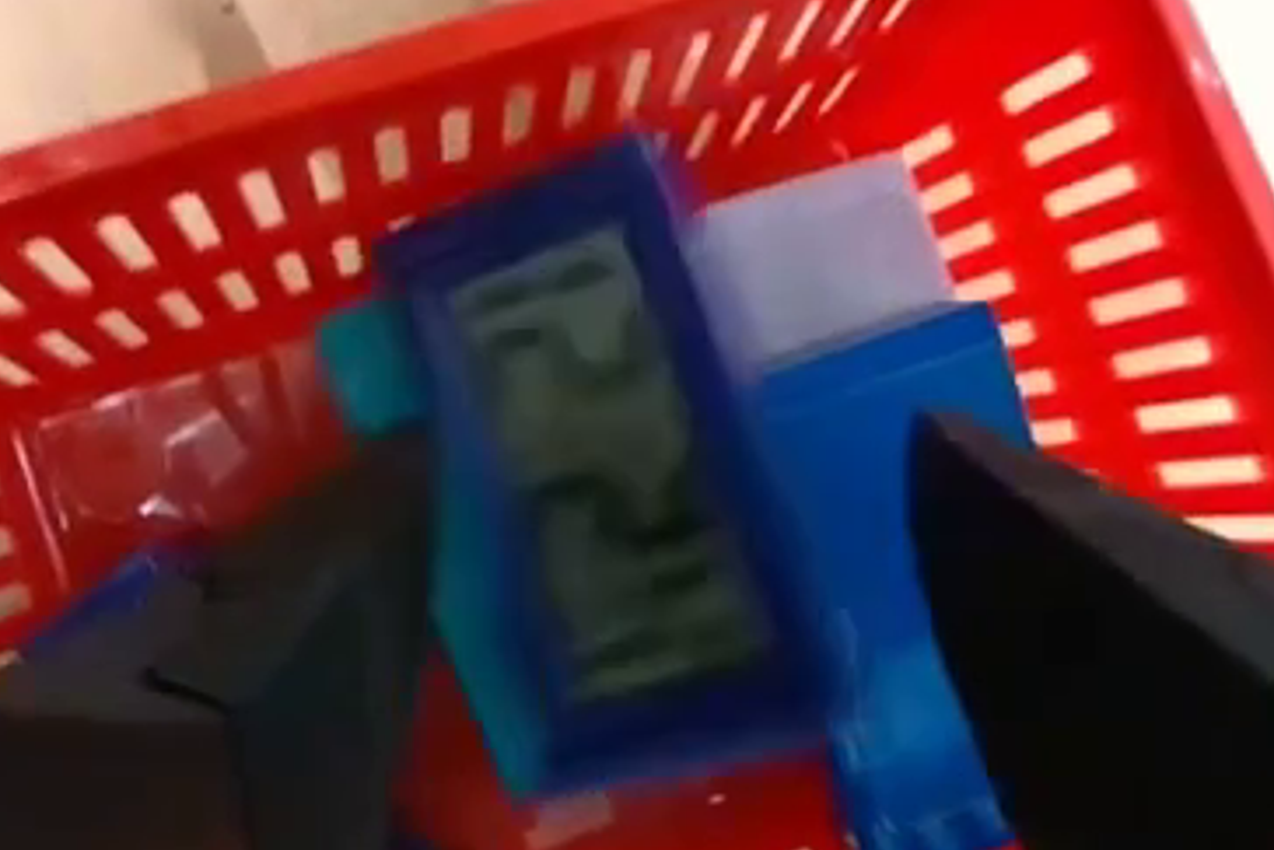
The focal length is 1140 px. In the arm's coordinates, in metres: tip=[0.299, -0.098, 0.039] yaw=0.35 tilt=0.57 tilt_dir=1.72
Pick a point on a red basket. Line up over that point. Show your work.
Red basket: pixel (351, 113)
Going straight down, the gripper lands at: (662, 473)
Offset right in the image ~ -0.034 m
Offset up in the image ~ 0.034 m
Image right, in the arm's axes = (cos(yaw), sin(yaw)) = (cos(0.35), sin(0.35)) = (0.939, 0.343)
Image up, in the arm's axes = (-sin(yaw), cos(yaw)) = (-0.343, 0.939)
Move = offset right * image right + offset up * image up = -0.034 * (0.939, 0.343) + 0.034 * (-0.343, 0.939) = (-0.044, 0.020) m
Goal = tip + move = (0.299, -0.098) + (-0.044, 0.020) = (0.255, -0.078) m
Length of the move = sqrt((-0.044)**2 + 0.020**2) = 0.048 m
Lined up before the move (within 0.02 m)? 0.048 >= 0.02, so no
